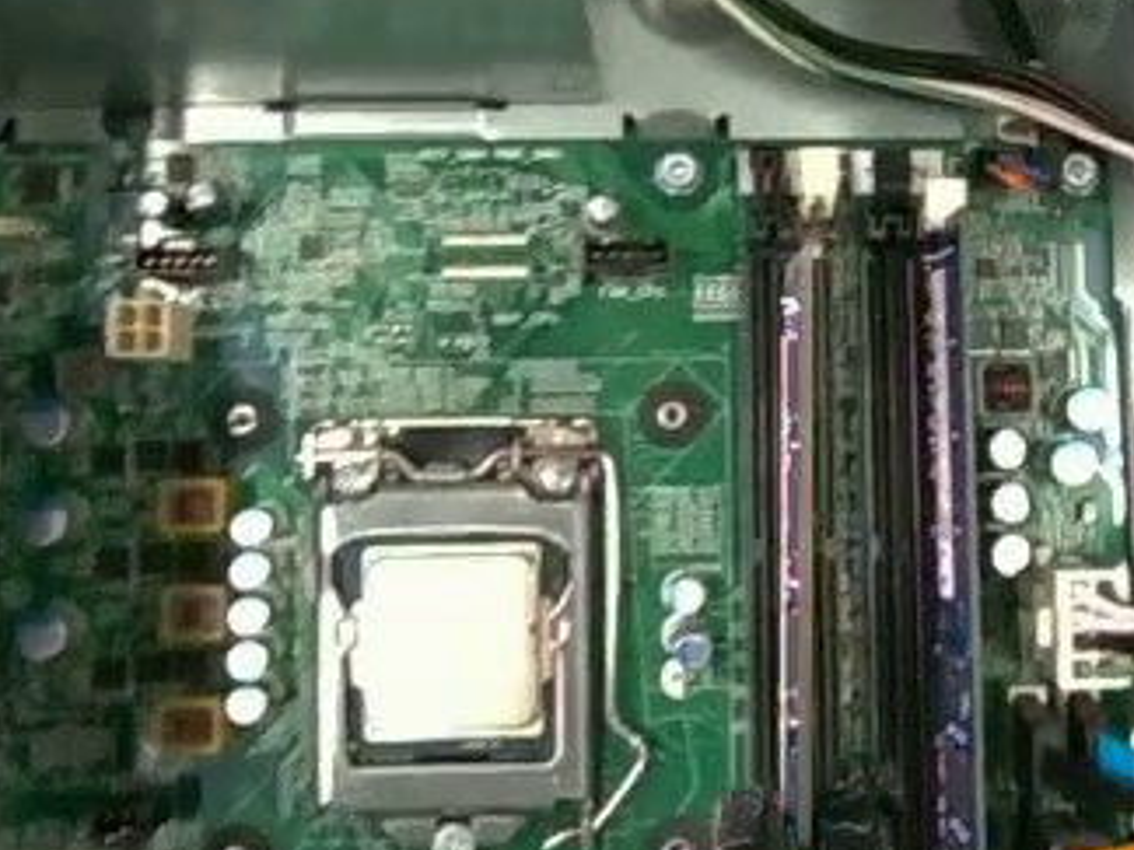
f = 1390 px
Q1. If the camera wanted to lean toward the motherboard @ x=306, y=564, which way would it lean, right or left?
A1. left

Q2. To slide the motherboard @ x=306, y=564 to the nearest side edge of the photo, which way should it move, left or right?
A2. left

